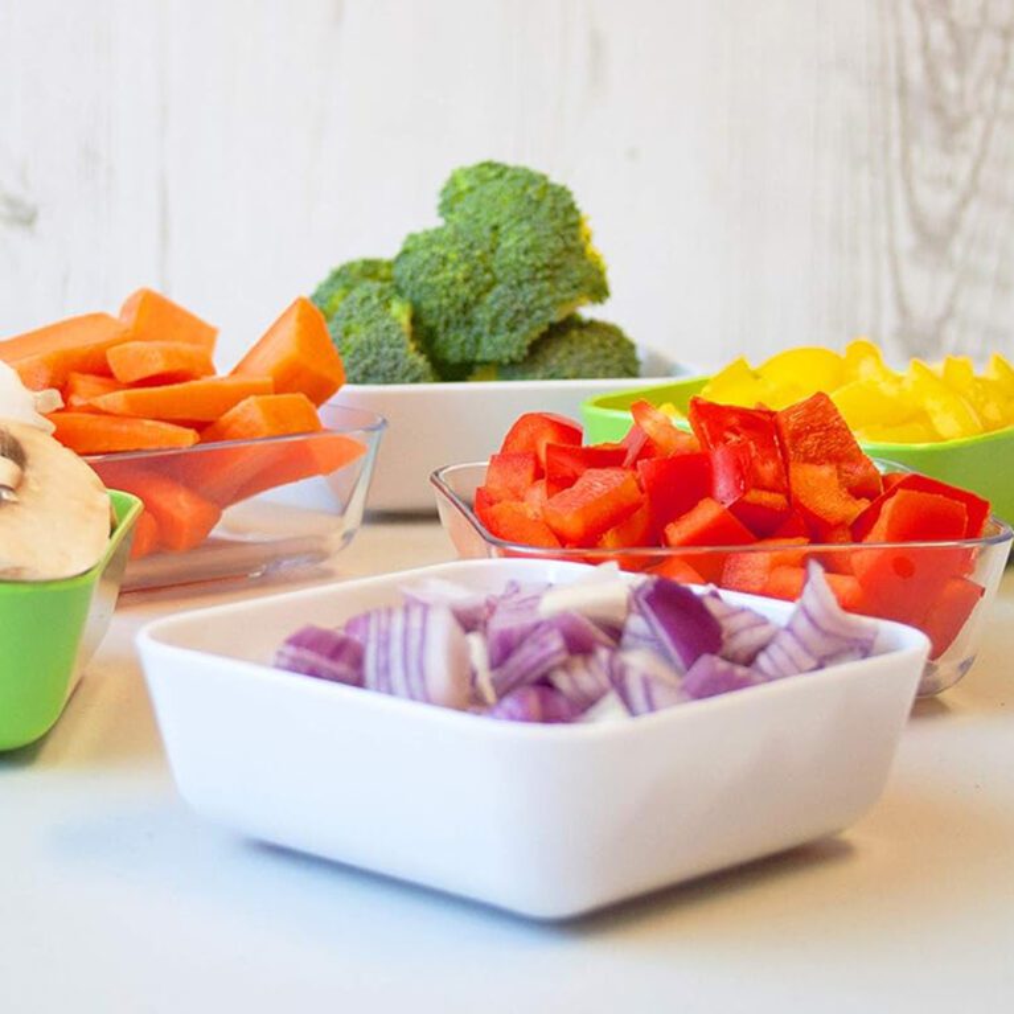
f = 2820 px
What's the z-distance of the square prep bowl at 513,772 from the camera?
I'd estimate 50.8 centimeters.

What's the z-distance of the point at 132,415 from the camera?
I'd estimate 75.0 centimeters.

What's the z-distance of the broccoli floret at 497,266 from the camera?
I'd estimate 90.8 centimeters.

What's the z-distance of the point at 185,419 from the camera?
I'd estimate 76.4 centimeters.

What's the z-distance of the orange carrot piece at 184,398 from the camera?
I'd estimate 75.9 centimeters.

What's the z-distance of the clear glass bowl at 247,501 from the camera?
I'd estimate 76.0 centimeters.

